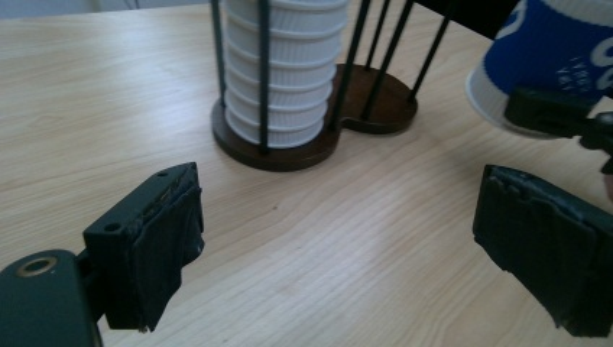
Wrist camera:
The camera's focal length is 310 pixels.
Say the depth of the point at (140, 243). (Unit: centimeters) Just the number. 6.3
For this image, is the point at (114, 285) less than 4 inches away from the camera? yep
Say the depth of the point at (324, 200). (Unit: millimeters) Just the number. 222
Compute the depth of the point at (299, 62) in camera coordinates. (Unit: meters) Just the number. 0.187
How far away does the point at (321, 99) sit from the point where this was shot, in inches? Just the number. 8.7
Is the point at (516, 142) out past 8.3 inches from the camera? yep
